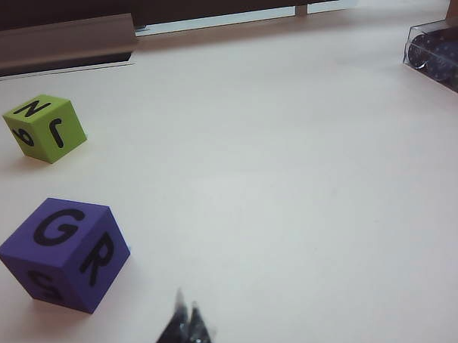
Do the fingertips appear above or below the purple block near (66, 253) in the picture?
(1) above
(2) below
2
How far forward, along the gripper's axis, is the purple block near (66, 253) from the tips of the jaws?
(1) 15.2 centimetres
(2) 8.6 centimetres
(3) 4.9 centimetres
2
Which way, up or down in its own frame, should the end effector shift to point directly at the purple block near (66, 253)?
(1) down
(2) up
1
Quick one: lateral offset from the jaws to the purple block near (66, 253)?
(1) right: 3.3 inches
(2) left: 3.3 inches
2
